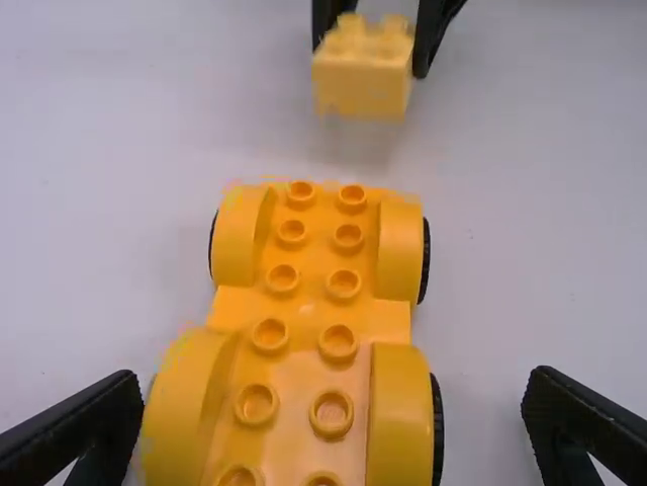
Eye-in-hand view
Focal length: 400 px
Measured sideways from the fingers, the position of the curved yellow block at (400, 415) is 13 mm right.
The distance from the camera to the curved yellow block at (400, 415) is 77 mm.
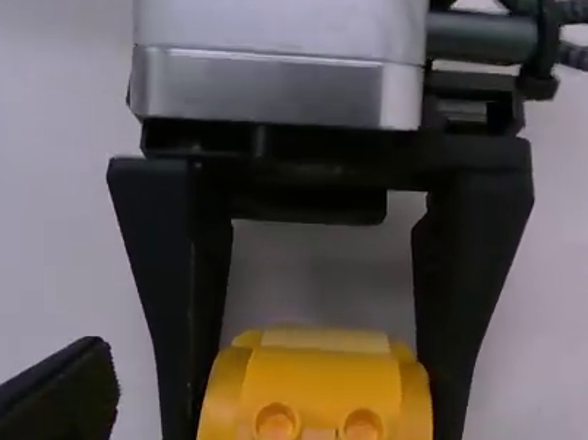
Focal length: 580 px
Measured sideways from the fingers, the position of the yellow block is 13 mm left.
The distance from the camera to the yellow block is 124 mm.
